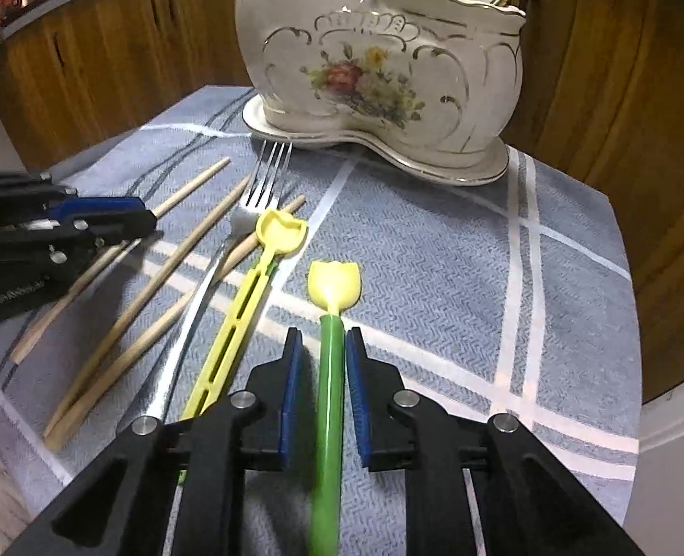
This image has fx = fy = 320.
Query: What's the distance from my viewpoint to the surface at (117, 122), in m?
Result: 0.953 metres
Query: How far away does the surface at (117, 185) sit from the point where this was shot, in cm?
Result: 18.5 centimetres
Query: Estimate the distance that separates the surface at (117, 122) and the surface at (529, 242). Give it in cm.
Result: 141.3 centimetres
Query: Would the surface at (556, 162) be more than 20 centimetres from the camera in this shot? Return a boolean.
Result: True
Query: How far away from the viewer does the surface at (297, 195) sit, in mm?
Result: 183 millimetres
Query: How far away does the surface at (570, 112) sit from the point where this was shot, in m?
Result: 0.253 metres
